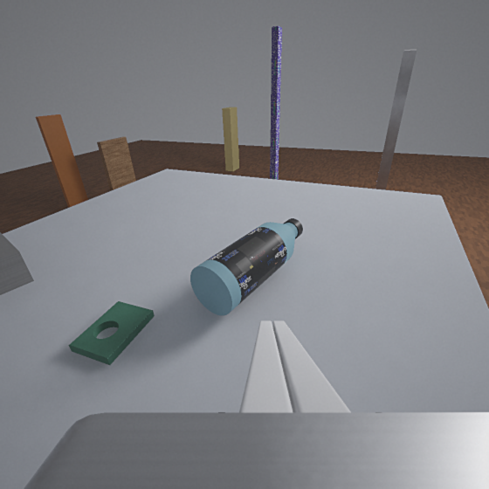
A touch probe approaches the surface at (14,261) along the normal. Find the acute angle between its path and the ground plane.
0°.
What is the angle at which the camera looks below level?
30°.
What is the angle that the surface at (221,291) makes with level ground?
90°.
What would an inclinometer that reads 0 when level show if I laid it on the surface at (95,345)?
0°.
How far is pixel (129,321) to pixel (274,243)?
18.5 cm.
